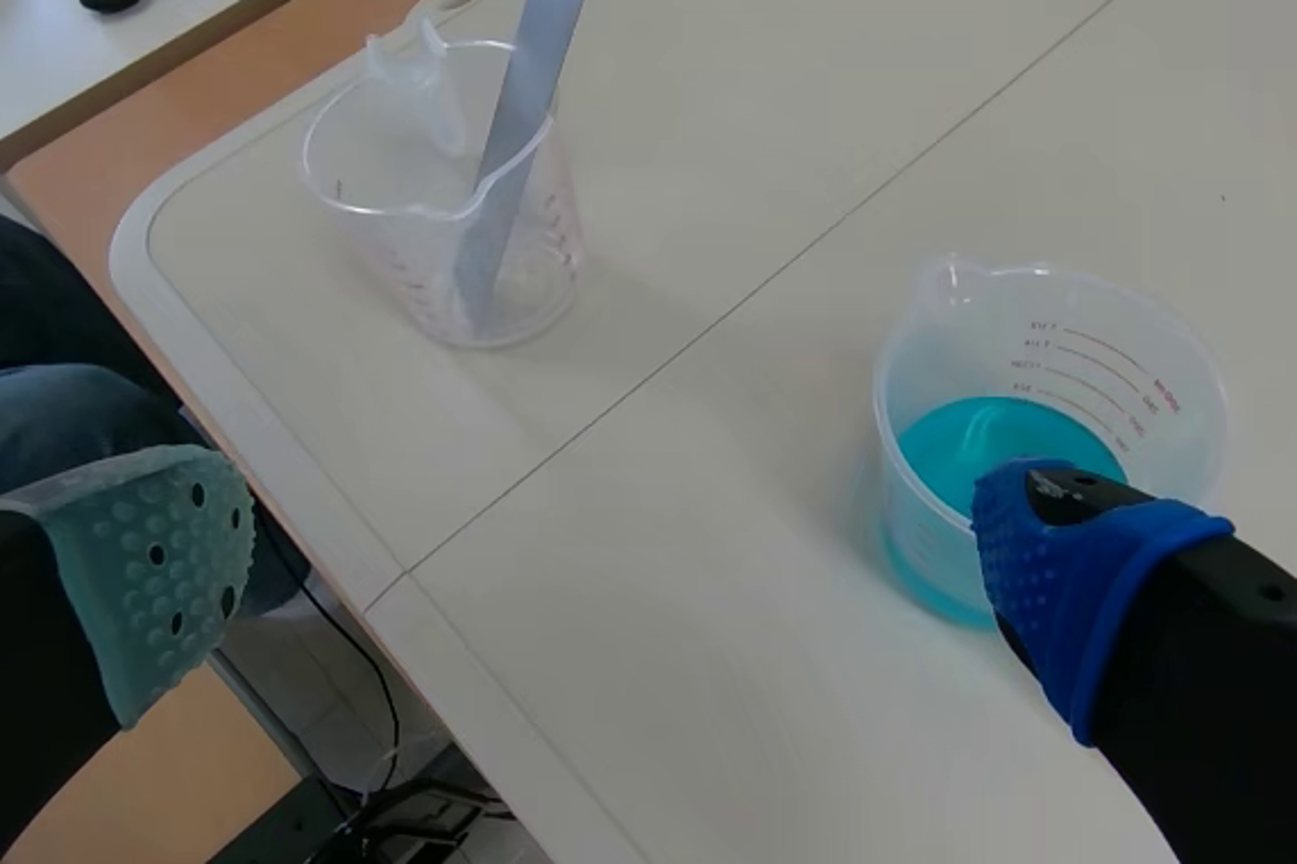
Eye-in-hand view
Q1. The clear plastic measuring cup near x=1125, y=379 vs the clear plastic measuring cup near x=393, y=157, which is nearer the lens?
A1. the clear plastic measuring cup near x=1125, y=379

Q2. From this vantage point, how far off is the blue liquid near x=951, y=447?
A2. ~30 centimeters

